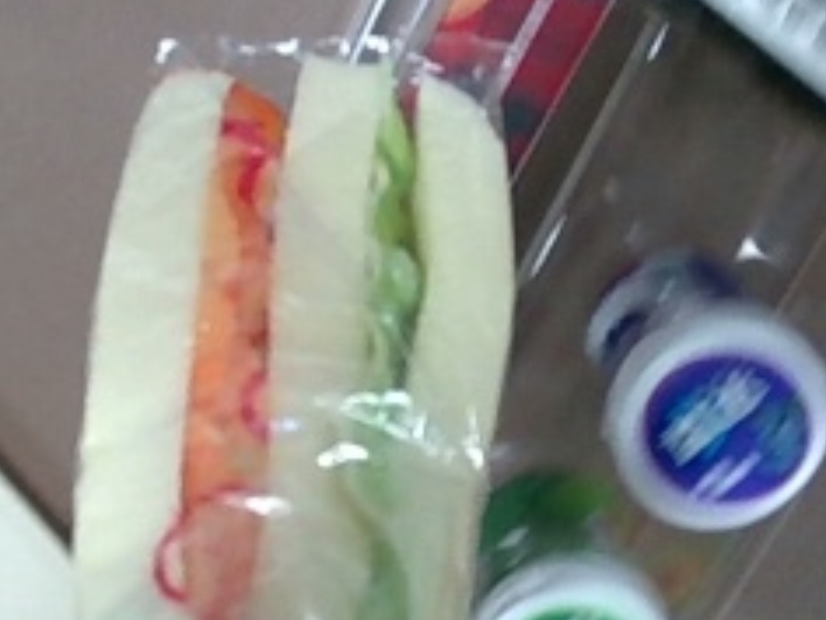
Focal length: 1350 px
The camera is 493 millimetres above the table.
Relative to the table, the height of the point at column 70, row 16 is 0 millimetres.
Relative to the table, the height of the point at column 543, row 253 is 23 millimetres.
